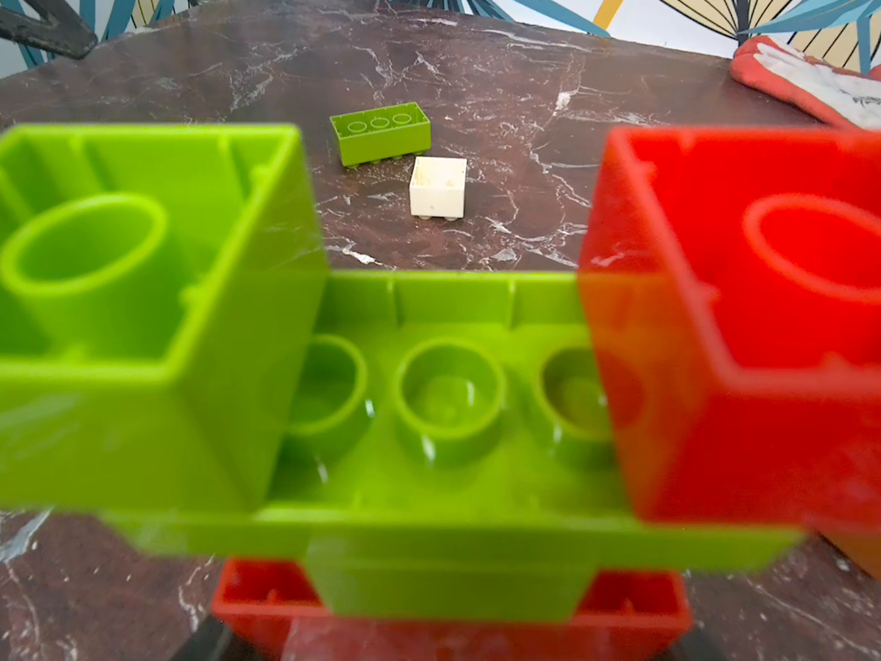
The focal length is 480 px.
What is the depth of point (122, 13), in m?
0.579
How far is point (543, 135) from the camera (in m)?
0.365
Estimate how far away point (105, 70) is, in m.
0.445
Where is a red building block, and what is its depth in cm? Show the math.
Position in the image: (632, 617)
Edges: (214, 615), (686, 630)
Span in the image = sqrt((686 - 214)^2 + (630 - 615)^2) = 472 px
Real span: about 7.0 cm
Depth = focal length * real span / span in the image = 480 * 7.0 / 472 = 7.1 cm
